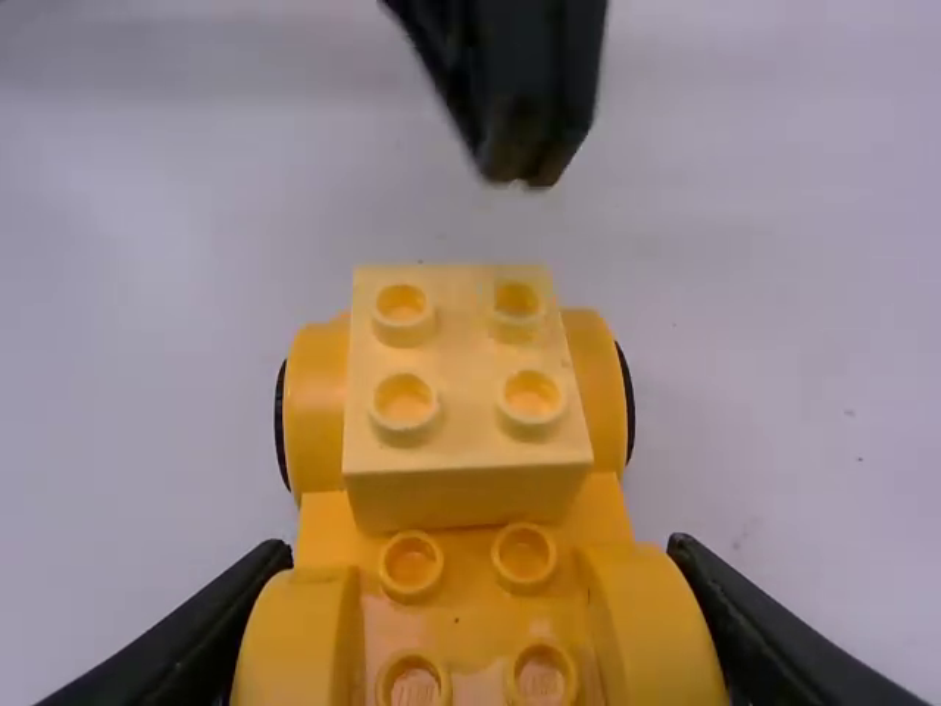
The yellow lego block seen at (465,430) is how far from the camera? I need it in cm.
Approx. 7.9 cm.

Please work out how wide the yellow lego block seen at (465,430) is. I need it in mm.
Approx. 33 mm.

